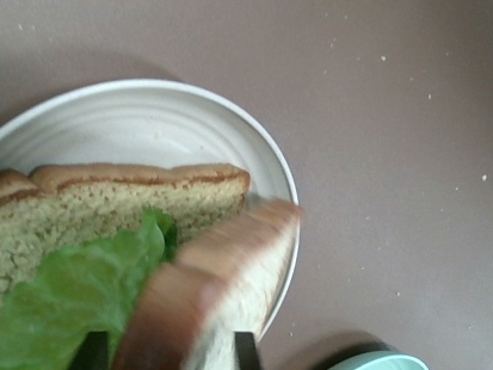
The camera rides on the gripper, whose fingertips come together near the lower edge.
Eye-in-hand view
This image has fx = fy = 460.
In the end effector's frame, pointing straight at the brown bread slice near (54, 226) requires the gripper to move up.
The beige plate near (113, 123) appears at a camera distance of 21 centimetres.
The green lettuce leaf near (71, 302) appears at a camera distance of 17 centimetres.
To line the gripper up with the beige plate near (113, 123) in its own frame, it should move 3 centimetres left and 8 centimetres up.
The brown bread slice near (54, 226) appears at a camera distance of 20 centimetres.
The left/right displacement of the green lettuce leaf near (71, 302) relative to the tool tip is 4 centimetres left.
